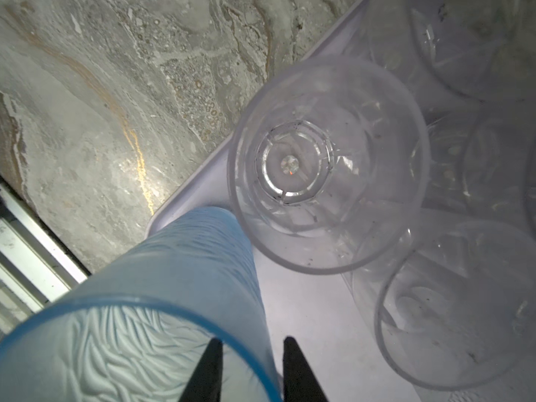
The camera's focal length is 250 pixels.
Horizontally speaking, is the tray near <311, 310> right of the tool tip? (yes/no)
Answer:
Yes
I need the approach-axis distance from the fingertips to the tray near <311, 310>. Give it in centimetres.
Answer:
9 cm
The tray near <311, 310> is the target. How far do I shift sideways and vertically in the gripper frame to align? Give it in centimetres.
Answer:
5 cm right / 8 cm down
